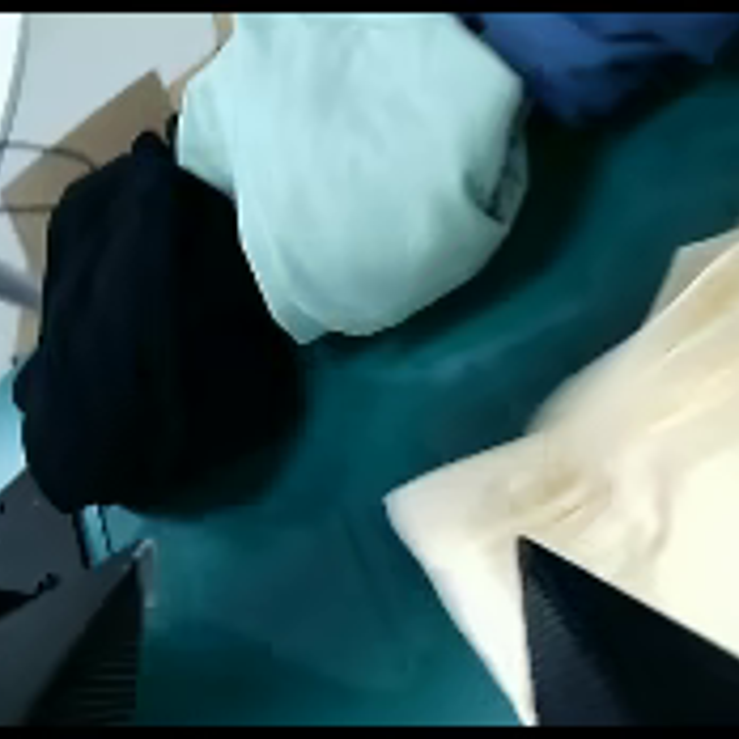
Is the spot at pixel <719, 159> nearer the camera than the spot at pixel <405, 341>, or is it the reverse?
spot at pixel <719, 159>

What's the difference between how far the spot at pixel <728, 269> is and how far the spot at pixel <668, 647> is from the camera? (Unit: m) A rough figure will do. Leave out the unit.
0.21

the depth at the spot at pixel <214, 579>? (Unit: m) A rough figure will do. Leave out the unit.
0.47

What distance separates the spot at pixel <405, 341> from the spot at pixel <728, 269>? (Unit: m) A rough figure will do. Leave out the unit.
0.15

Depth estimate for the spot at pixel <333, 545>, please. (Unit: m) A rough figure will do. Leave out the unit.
0.43

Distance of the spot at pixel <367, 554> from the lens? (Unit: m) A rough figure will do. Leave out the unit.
0.41

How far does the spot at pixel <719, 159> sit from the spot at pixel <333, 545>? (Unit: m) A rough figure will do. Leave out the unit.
0.22

